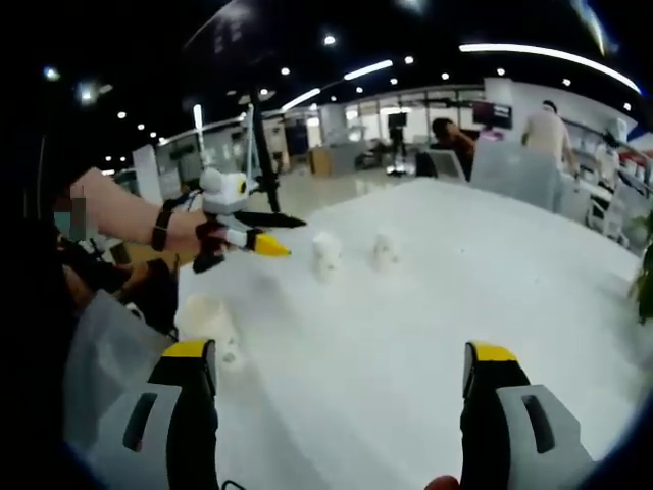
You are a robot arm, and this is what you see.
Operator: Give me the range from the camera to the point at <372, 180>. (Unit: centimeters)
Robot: 468.8 cm.
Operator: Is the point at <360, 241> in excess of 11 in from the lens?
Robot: Yes.
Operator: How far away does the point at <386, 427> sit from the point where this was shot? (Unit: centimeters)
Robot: 16.5 cm.
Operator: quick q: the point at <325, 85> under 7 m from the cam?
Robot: Yes.
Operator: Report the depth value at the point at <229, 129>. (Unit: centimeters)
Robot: 473.7 cm.
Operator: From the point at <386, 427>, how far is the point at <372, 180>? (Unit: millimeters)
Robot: 4898 mm.
